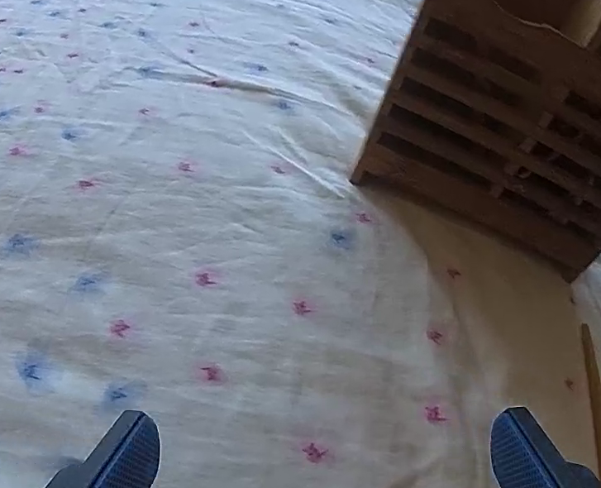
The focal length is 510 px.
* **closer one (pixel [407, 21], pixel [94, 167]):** Pixel [94, 167]
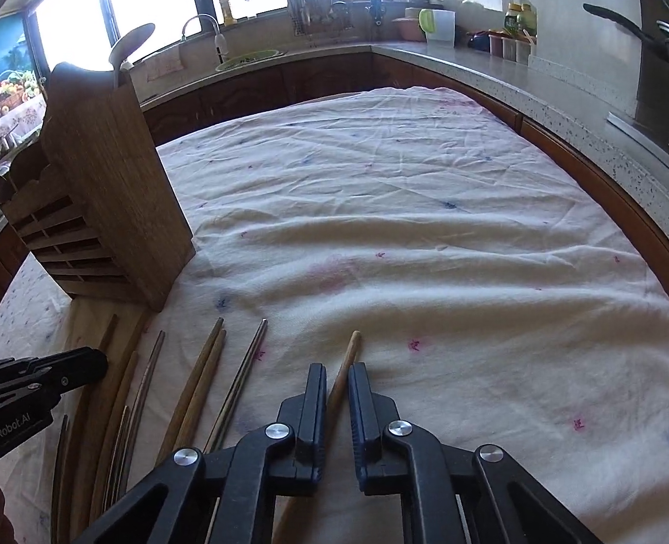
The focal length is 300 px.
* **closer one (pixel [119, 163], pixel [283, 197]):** Pixel [119, 163]
